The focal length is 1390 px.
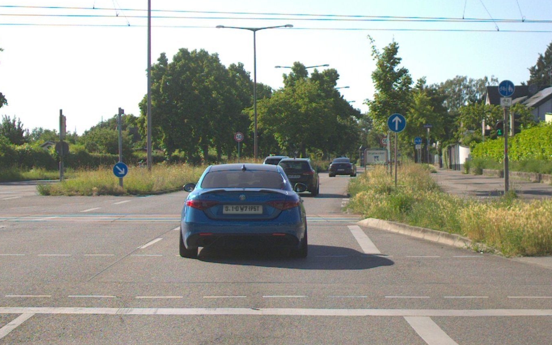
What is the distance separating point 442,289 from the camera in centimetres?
1567

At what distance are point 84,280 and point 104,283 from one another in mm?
626

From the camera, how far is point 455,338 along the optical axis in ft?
38.6

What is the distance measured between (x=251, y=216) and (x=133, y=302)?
520 centimetres

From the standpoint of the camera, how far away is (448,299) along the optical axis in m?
14.7

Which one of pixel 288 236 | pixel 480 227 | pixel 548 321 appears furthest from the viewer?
pixel 480 227

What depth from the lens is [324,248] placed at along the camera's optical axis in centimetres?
2233

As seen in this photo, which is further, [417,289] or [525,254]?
[525,254]

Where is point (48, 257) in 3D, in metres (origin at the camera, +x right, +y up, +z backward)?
(-3.28, -1.21, -19.89)

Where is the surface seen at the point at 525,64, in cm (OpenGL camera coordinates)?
(899, 385, -5007)

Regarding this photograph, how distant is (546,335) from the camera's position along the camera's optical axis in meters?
12.0

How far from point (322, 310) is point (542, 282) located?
4.21m

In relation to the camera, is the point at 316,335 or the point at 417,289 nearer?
the point at 316,335

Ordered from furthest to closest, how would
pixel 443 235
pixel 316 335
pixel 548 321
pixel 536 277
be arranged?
pixel 443 235 → pixel 536 277 → pixel 548 321 → pixel 316 335

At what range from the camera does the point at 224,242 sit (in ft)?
62.9

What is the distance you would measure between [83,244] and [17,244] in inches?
42.4

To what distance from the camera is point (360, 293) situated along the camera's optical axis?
15.2 m

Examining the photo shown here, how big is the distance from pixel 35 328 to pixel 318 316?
275 centimetres

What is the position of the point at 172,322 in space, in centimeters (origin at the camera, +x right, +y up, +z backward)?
(-94, -136, -1255)

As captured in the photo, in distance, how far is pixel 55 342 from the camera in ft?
36.1

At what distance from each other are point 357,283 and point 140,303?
3.48 m

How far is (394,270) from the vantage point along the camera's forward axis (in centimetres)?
1814
